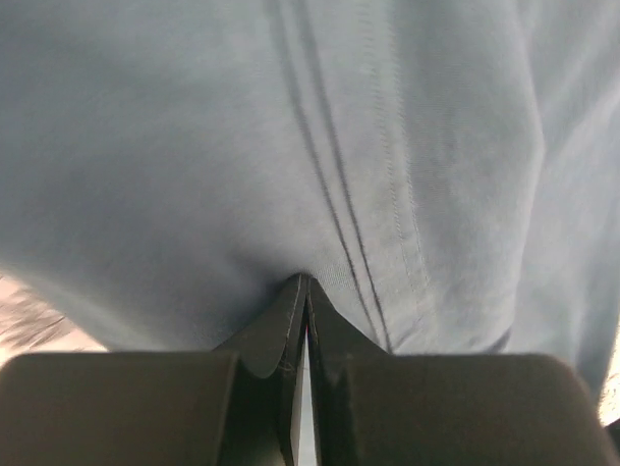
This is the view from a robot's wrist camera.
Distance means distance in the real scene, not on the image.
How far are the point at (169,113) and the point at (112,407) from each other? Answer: 9.0 centimetres
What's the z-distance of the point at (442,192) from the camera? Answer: 16.3 centimetres
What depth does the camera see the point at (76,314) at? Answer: 12.3 centimetres
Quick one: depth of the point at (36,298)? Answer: 11.5 centimetres
